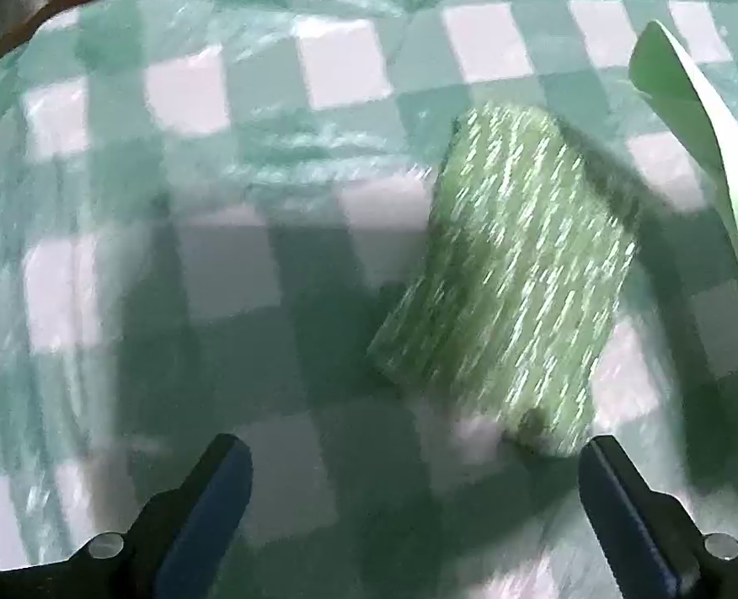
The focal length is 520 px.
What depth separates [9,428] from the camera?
0.138 metres

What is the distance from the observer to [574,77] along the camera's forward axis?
0.185 m

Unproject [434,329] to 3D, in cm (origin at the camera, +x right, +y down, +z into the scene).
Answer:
(1.9, 0.9, 14.9)

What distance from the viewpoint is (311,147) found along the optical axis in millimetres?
172

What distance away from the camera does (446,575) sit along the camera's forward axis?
0.469 feet

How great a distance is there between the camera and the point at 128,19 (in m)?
0.168

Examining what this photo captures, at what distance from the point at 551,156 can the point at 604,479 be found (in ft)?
0.367

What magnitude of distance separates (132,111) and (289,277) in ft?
0.283

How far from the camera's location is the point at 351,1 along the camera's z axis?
178 millimetres

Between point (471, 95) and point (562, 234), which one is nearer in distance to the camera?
point (562, 234)

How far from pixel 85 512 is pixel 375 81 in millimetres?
175

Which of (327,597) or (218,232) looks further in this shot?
(218,232)

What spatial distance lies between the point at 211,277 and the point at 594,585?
0.535 feet

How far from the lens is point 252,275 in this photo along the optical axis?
16.0cm

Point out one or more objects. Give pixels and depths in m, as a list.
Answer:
- green-and-white checked tablecloth (280,89): 0.174 m

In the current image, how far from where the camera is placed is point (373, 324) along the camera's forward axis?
6.33 inches

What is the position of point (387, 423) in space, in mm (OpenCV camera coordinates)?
(5, 38, 154)

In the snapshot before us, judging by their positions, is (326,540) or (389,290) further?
(389,290)
